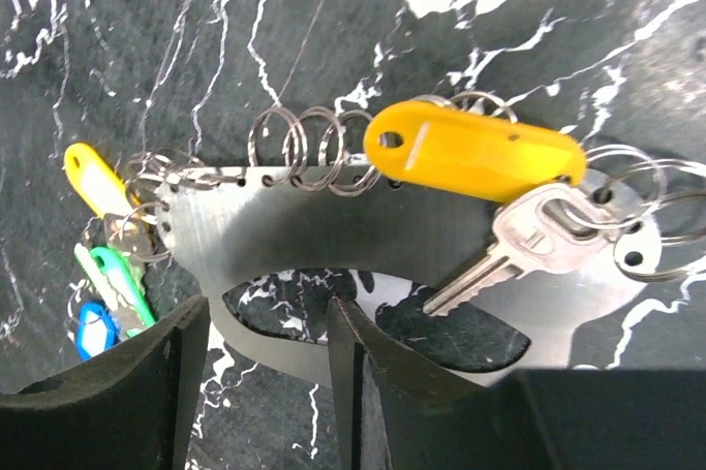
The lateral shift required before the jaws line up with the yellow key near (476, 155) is 5 centimeters right.
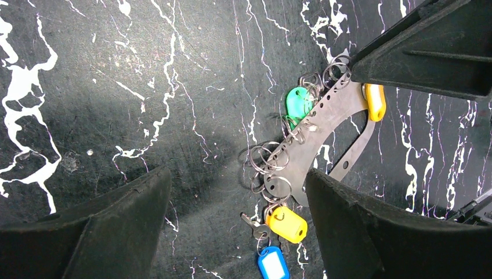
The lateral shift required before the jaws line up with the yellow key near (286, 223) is 4 centimeters right.
